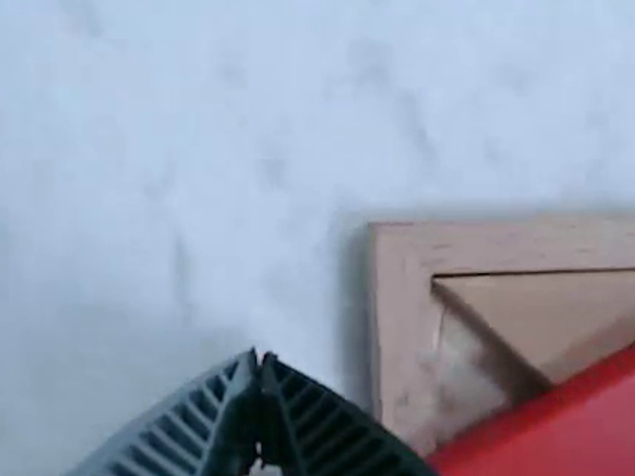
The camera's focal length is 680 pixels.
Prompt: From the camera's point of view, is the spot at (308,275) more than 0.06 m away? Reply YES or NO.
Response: YES.

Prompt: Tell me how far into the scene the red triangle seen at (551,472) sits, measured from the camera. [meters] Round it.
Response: 0.11 m.

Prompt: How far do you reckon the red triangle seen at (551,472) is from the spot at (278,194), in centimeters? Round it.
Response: 7 cm.

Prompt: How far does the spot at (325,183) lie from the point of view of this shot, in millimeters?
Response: 125 mm.

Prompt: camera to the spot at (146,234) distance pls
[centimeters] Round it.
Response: 12 cm.

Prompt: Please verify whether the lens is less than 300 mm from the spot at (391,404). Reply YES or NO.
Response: YES.

